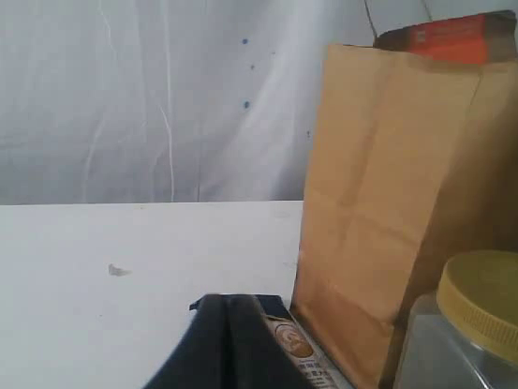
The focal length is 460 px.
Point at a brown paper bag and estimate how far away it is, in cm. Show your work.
Position in the image: (415, 178)
Endpoints: (397, 361), (431, 60)
Span in pixels = √((431 - 397)² + (361 - 60)²) = 303 px
Real span ≈ 20.3 cm
Distance from the camera = focal length · real span / span in pixels = 460 · 20.3 / 303 = 30.8 cm
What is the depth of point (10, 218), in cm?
62.6
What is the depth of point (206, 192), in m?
0.81
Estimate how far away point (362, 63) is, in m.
0.32
